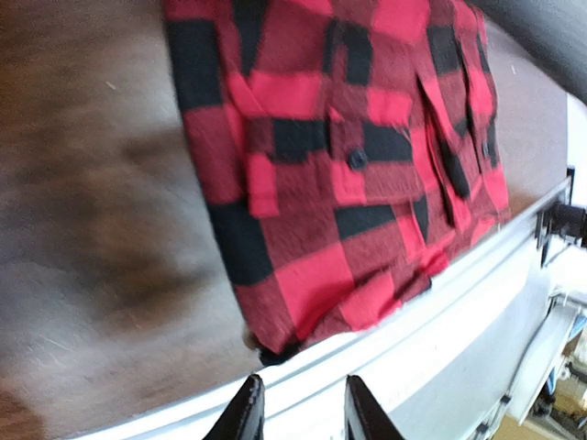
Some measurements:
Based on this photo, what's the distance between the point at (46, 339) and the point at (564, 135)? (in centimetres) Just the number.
75.9
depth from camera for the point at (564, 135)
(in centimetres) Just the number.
43.9
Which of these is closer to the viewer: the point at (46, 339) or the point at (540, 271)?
point at (46, 339)
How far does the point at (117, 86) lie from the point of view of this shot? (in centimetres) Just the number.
9.8
